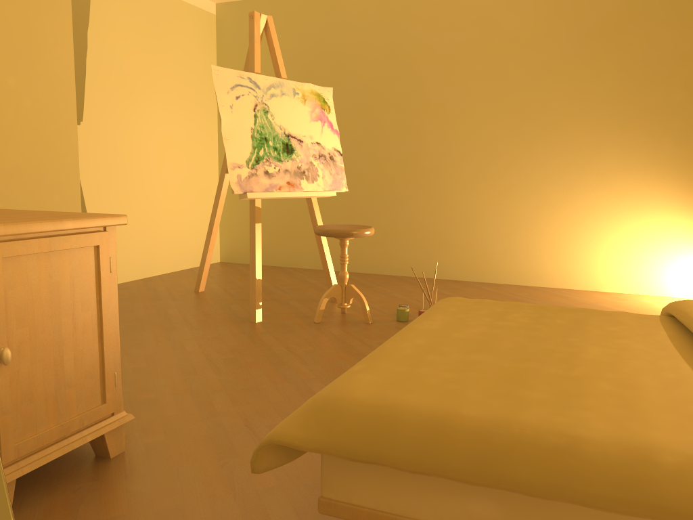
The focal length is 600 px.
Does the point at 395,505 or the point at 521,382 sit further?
the point at 521,382

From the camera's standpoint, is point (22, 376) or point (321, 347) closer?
point (22, 376)

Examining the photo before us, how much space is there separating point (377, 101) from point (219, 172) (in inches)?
67.0

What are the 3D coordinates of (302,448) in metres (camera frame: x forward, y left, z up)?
(1.09, 0.08, -0.34)

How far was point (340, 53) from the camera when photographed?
511 centimetres

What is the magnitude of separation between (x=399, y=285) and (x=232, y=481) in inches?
124

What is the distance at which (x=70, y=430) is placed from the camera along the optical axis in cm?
162

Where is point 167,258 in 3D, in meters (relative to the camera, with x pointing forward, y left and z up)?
(5.12, 1.53, 0.01)

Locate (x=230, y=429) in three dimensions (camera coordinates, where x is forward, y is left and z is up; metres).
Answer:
(1.99, 0.39, -0.56)

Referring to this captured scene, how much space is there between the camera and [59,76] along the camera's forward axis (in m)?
2.33

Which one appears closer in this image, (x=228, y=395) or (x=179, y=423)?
(x=179, y=423)

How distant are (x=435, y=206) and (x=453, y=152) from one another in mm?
460

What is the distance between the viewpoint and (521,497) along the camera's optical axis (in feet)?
3.39

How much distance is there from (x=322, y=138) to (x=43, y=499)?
9.49ft

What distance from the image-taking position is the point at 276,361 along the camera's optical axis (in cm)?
273

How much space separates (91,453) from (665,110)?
420 cm

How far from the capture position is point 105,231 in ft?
5.54

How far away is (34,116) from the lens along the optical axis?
2.24 metres

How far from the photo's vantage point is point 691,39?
4116 millimetres

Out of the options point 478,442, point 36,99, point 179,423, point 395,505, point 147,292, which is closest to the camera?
point 478,442

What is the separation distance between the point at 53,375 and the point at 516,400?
1.17m

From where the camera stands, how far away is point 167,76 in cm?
498

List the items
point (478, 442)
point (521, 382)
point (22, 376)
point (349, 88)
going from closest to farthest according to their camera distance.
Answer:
point (478, 442) → point (521, 382) → point (22, 376) → point (349, 88)
